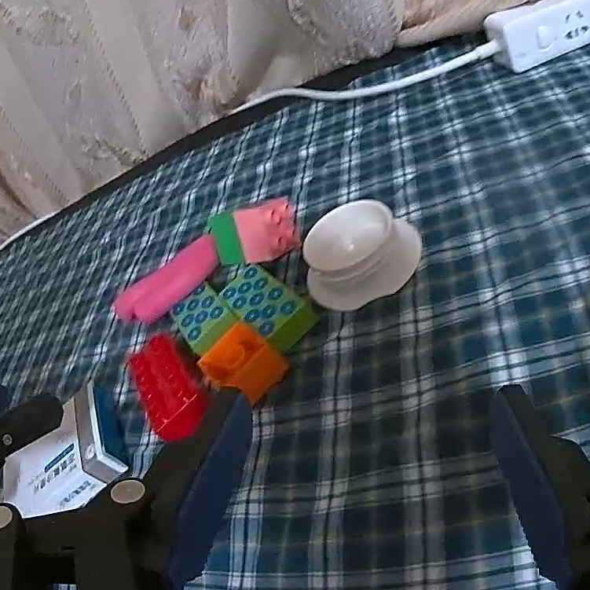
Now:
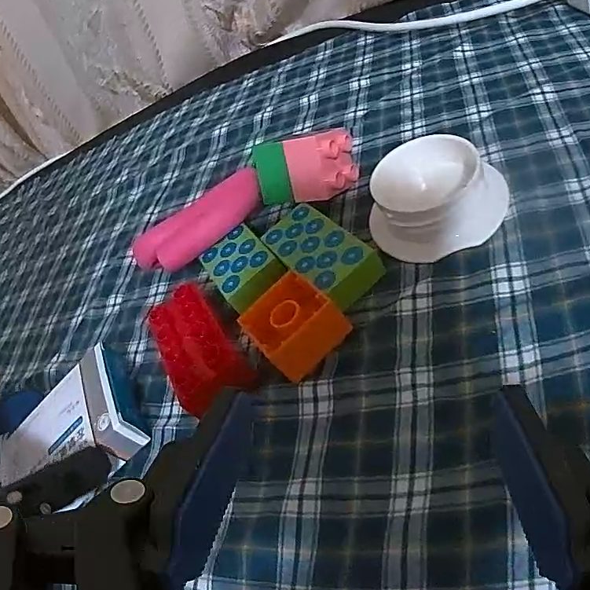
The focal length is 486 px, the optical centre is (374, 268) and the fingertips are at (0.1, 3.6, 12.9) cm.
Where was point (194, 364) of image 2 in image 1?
[166, 400]
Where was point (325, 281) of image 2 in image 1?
[266, 329]
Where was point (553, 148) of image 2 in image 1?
[463, 204]
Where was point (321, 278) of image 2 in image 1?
[263, 327]
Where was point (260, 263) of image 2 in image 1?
[217, 316]
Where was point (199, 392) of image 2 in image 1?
[172, 423]
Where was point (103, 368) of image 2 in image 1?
[93, 404]
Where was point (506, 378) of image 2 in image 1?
[406, 402]
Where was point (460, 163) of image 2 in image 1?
[378, 225]
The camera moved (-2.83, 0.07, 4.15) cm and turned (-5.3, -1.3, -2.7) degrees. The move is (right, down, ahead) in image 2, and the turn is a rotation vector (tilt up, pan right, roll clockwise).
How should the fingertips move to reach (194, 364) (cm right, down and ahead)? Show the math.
In image 1: (166, 400)
Lens distortion: too large to triangulate
Depth by eye ≈ 18.5 cm
Right of the camera ≈ -7.3 cm
Down from the camera ≈ 3.9 cm
Offset = (right, down, depth) − fingertips = (-7.3, 3.9, 18.5) − (0.1, 3.6, 12.9) = (-7.4, 0.3, 5.6) cm
Is that point where the fingertips would close? no
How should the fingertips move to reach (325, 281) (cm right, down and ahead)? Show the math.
In image 1: (266, 329)
Lens distortion: too large to triangulate
Depth by eye ≈ 19.3 cm
Right of the camera = (x − centre x) × depth ÷ focal length = (325 − 374) × 19.3 ÷ 486 = -1.9 cm
Down from the camera = (y − centre y) × depth ÷ focal length = (281 − 268) × 19.3 ÷ 486 = 0.5 cm
Offset = (right, down, depth) − fingertips = (-1.9, 0.5, 19.3) − (0.1, 3.6, 12.9) = (-2.0, -3.1, 6.4) cm
Is that point where the fingertips would close? no
